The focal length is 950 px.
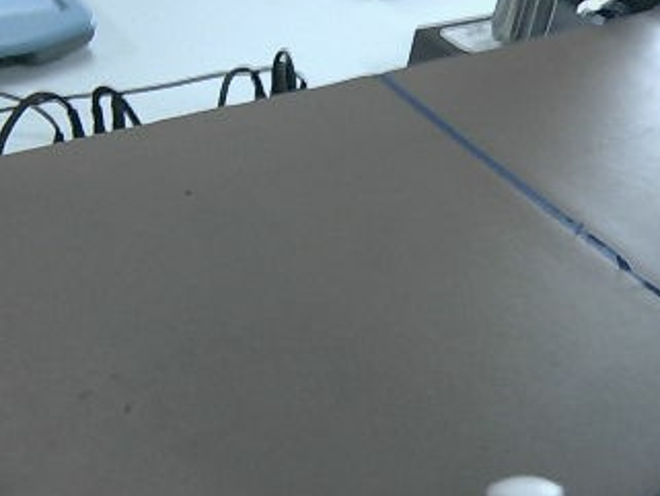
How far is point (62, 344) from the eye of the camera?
48.2 centimetres

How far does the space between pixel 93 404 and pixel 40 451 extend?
0.033 metres

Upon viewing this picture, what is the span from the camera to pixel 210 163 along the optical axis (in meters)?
0.621

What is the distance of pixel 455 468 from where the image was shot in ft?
1.495

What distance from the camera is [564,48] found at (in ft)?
2.812

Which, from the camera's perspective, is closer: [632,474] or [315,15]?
[632,474]

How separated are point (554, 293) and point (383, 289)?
10.8 centimetres

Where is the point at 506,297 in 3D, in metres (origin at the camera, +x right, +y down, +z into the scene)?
(0.105, 0.030, 0.562)

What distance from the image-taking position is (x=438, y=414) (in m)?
0.480

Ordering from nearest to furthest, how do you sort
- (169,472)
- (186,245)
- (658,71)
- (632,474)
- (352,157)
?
(169,472)
(632,474)
(186,245)
(352,157)
(658,71)

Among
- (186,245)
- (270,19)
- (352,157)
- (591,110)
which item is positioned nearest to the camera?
(186,245)

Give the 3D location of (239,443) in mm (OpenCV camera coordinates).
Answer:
(-41, 89, 450)

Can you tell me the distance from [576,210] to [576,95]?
0.578ft

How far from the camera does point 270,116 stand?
678 millimetres

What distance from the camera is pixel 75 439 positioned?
0.439 m

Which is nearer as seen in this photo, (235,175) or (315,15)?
(235,175)

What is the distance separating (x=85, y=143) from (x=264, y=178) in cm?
11.1

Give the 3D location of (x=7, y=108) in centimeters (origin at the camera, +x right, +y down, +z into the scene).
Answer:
(-25.2, -11.1, 79.1)

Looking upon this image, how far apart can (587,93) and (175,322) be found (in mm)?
447

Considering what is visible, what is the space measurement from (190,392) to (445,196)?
0.793 ft

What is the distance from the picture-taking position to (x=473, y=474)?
0.454m

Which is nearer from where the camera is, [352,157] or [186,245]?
[186,245]

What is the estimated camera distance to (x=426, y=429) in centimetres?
47.2
